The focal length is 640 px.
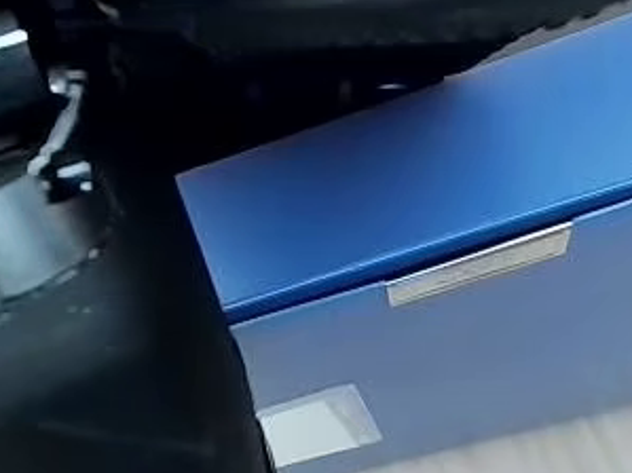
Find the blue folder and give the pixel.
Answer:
[582, 142]

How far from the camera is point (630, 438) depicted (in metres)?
0.287

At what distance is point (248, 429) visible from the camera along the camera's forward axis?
80mm

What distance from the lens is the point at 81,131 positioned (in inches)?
2.34

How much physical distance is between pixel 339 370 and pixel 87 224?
4.15 inches

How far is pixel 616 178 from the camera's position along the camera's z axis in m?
0.109

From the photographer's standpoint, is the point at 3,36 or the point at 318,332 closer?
the point at 3,36

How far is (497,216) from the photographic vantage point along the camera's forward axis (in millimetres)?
110

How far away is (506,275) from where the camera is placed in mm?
123

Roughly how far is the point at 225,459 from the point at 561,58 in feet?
0.301

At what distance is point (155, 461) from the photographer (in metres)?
0.068

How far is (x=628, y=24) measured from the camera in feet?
0.398

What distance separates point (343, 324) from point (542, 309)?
0.049 metres

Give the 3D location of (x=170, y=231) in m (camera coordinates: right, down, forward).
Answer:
(-0.016, -0.001, 0.068)

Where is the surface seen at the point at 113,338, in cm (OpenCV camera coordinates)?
(-2.0, 1.0, 6.1)

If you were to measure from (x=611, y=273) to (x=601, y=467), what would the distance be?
0.183 meters

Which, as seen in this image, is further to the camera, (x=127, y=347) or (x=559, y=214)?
(x=559, y=214)

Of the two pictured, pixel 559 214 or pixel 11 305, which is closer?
pixel 11 305
